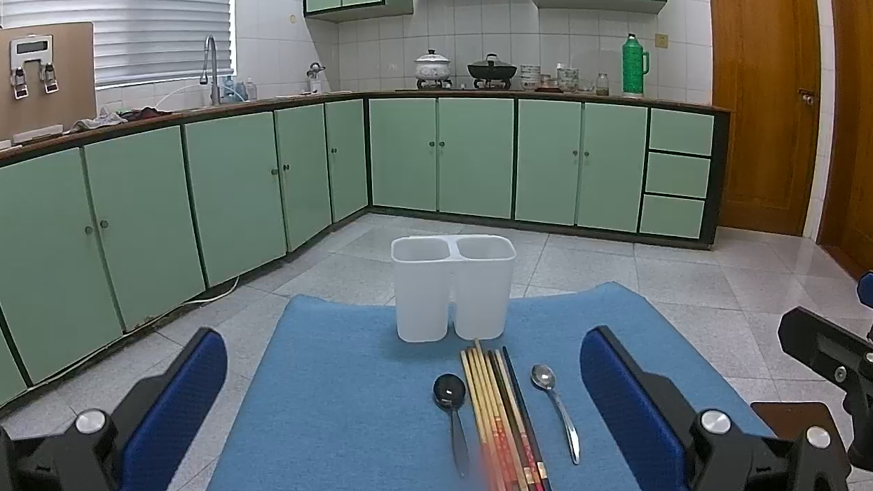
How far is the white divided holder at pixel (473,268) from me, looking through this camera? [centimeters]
49.7 cm.
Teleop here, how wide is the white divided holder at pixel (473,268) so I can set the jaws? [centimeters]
14.2 cm.
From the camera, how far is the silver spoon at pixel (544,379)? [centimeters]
43.1 cm.
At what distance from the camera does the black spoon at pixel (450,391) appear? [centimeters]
41.9 cm.
